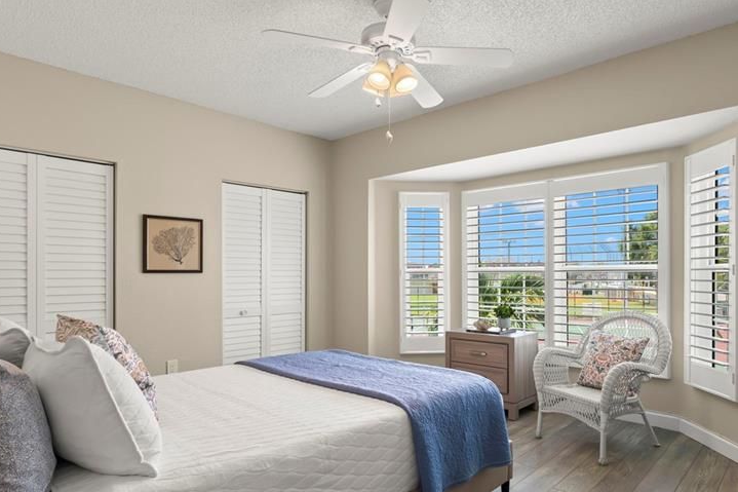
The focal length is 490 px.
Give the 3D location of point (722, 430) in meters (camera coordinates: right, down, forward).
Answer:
(2.37, 1.24, 2.99)

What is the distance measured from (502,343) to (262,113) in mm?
2940

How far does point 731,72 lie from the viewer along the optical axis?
266 cm

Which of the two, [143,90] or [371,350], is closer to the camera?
[143,90]

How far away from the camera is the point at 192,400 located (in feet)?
7.81

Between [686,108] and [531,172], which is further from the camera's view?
[531,172]

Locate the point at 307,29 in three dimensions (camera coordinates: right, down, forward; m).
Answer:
(-0.34, -1.25, 2.97)

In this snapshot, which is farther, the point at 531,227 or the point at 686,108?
the point at 531,227

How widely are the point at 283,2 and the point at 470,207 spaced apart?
2847 mm

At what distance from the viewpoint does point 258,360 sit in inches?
130

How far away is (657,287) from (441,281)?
2075 millimetres

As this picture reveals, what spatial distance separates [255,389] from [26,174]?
95.4 inches

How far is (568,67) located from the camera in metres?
3.38

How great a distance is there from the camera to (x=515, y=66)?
3.39m

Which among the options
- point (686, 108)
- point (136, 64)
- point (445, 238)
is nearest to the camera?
point (686, 108)

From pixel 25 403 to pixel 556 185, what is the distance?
4.00m

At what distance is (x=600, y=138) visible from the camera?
11.1ft

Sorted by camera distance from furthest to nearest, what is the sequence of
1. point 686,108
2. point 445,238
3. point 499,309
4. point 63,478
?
point 445,238, point 499,309, point 686,108, point 63,478

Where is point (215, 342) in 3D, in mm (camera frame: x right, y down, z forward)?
(-1324, 856, 4493)

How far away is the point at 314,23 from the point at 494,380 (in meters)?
2.97

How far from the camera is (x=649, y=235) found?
369 cm

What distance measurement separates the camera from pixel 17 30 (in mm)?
3208

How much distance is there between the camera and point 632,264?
3791 millimetres
